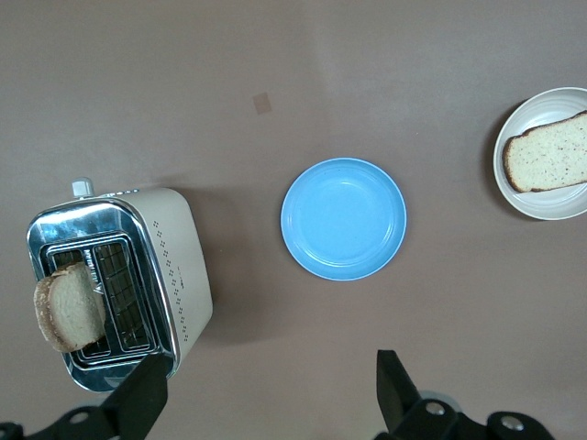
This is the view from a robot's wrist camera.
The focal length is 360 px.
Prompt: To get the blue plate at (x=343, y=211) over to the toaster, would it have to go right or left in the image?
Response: left

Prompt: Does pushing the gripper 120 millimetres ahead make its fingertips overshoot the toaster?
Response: no

